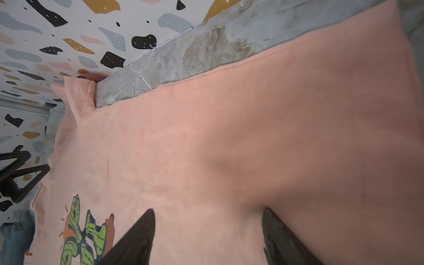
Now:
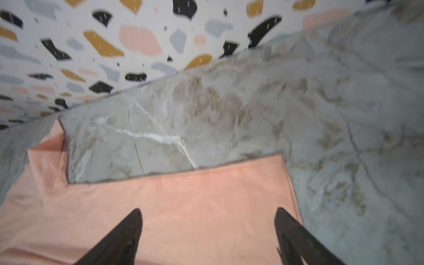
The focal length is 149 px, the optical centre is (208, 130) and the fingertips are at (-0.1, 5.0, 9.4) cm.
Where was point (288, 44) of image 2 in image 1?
out of view
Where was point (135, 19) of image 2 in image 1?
out of view
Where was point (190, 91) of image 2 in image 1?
[206, 52]
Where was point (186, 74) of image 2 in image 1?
[203, 26]
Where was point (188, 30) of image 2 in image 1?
out of view
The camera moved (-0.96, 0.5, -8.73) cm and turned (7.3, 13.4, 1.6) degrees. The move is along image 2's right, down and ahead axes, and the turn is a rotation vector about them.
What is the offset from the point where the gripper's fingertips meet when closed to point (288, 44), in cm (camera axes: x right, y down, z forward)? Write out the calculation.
Match in image 1: out of view, so can't triangulate
Estimated depth ≈ 20.2 cm
Right of the camera ≈ 10.9 cm
Down from the camera ≈ -11.0 cm
Offset = (right, down, depth) − fingertips = (10.9, -11.0, 20.2) − (-0.1, 5.0, 9.4) = (11.0, -16.0, 10.8) cm
Between the fingers? no
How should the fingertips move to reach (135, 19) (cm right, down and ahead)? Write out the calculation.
Match in image 1: out of view, so can't triangulate
Estimated depth ≈ 20.4 cm
Right of the camera ≈ -10.0 cm
Down from the camera ≈ -14.2 cm
Offset = (right, down, depth) − fingertips = (-10.0, -14.2, 20.4) − (-0.1, 5.0, 9.4) = (-9.9, -19.2, 11.0) cm
Between the fingers? no
